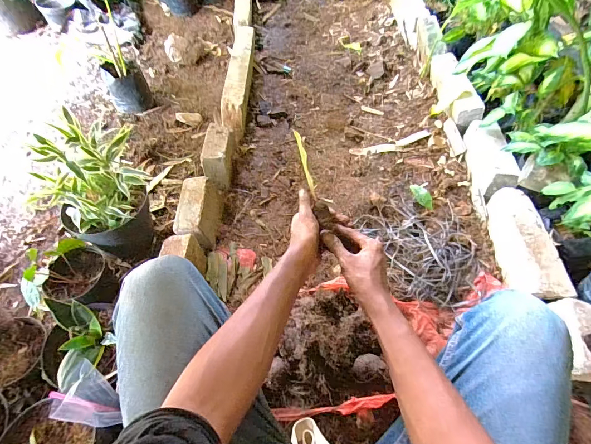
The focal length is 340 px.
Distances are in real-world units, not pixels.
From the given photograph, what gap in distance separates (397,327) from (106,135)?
755 mm

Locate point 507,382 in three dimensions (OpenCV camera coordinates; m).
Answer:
(0.253, 0.192, 0.415)

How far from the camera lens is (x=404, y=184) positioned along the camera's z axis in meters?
1.120

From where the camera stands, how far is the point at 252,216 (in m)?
1.046

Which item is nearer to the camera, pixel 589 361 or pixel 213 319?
pixel 213 319

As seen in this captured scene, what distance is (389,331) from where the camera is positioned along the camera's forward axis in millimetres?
455

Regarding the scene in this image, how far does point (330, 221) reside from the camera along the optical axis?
56.5cm

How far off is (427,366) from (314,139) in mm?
1004

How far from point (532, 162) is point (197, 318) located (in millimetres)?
939

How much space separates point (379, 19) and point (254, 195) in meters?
1.304

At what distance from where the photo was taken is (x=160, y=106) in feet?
4.558

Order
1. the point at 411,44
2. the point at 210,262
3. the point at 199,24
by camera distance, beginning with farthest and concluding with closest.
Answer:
the point at 199,24 > the point at 411,44 > the point at 210,262

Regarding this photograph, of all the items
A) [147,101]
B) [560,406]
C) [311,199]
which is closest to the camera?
[560,406]

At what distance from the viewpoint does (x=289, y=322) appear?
74.3 centimetres

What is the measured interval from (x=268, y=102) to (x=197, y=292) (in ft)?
3.613

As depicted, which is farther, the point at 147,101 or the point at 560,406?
the point at 147,101

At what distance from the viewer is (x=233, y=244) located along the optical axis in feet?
3.150

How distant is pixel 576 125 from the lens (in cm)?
70.6

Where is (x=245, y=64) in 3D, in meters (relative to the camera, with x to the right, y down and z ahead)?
(-0.196, -0.605, 1.302)

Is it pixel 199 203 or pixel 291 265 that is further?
pixel 199 203

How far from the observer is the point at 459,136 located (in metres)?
1.144

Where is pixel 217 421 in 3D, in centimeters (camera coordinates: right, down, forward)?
(-7.9, 20.1, 33.9)

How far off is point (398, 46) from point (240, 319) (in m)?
1.578
